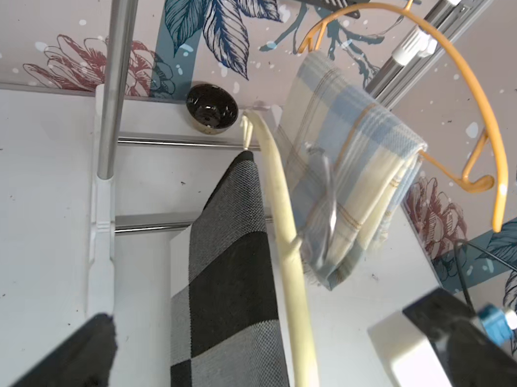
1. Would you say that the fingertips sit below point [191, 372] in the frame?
no
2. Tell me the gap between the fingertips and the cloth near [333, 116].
38.5 cm
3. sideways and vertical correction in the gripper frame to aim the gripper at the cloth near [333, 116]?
right by 7.1 cm / down by 8.7 cm
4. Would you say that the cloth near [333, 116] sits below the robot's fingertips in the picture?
no
